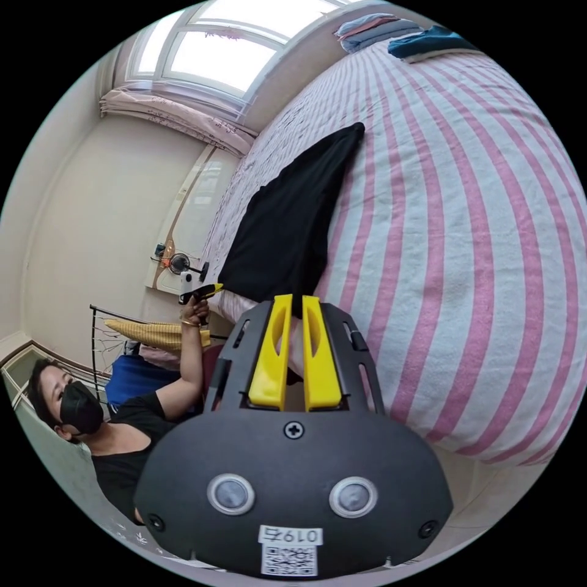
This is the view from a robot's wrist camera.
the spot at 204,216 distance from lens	7.7 ft
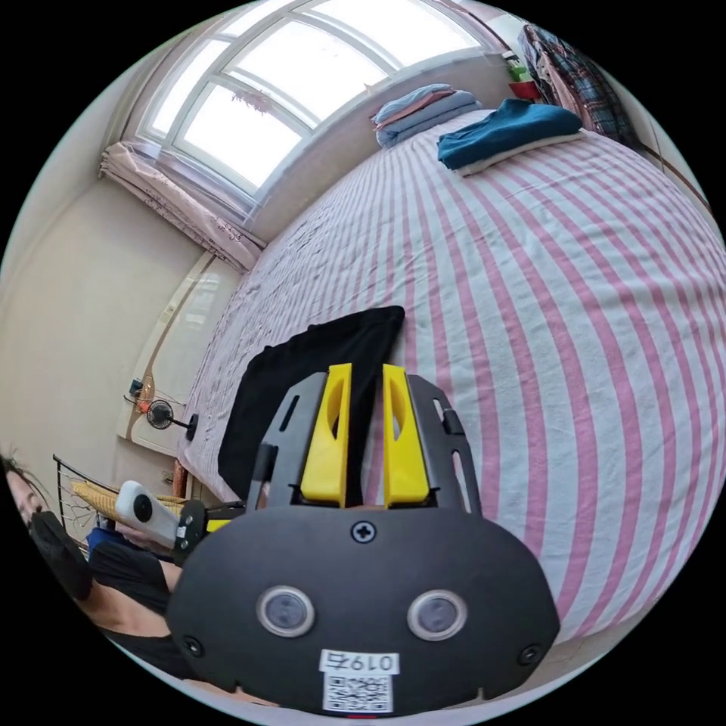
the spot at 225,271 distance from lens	8.4 ft
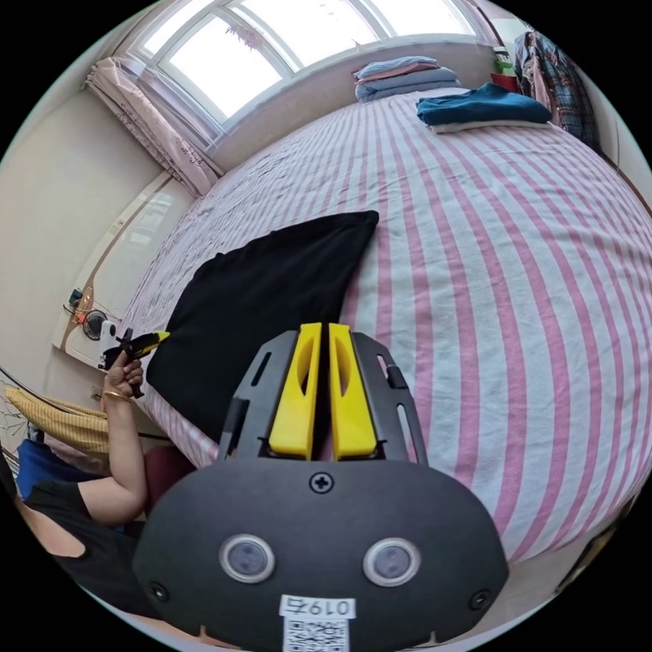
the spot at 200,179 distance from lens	6.9 ft
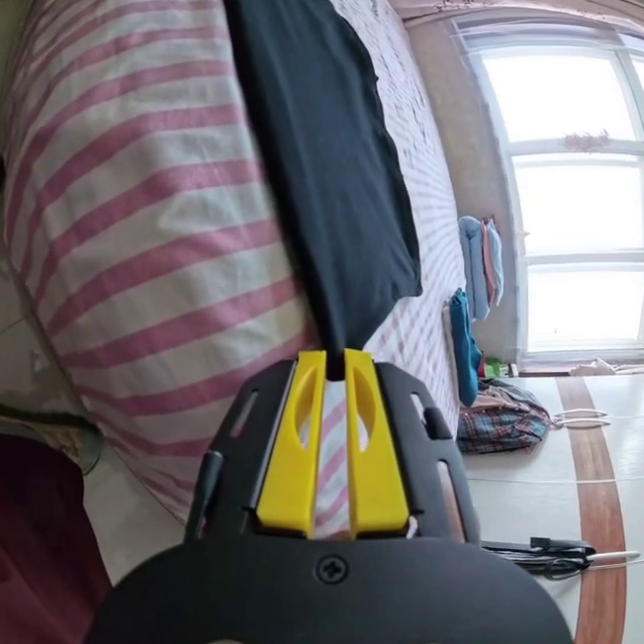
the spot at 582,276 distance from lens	7.3 ft
